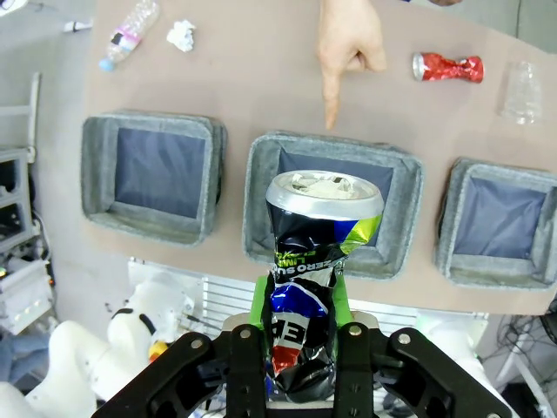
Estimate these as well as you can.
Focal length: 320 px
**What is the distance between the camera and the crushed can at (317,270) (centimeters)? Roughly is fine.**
It's 12 centimeters away.

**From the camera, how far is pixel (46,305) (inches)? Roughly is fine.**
Close to 76 inches.

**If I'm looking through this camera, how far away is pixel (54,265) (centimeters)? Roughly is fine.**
About 190 centimeters.

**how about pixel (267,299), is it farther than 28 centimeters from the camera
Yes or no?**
No

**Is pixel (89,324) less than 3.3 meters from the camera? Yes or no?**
Yes

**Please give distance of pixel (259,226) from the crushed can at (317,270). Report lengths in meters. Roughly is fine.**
They're about 0.47 meters apart.

